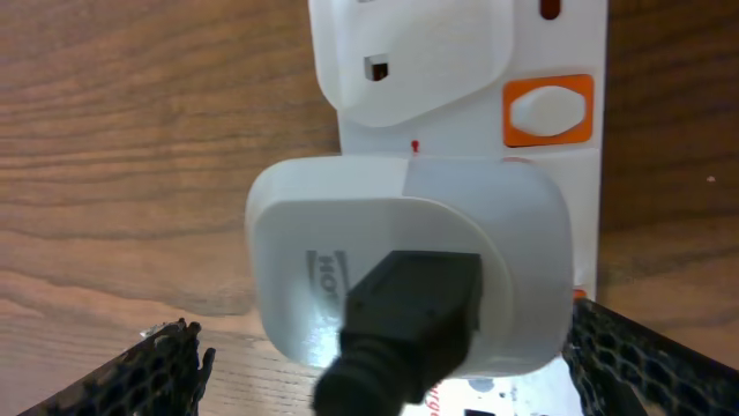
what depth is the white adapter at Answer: approx. 6.3 centimeters
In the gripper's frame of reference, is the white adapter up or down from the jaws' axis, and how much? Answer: up by 3.7 centimeters
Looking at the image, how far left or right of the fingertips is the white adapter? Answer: right by 2.7 centimeters
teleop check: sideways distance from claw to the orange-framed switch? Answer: right by 4.2 centimeters
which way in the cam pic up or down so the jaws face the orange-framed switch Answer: up
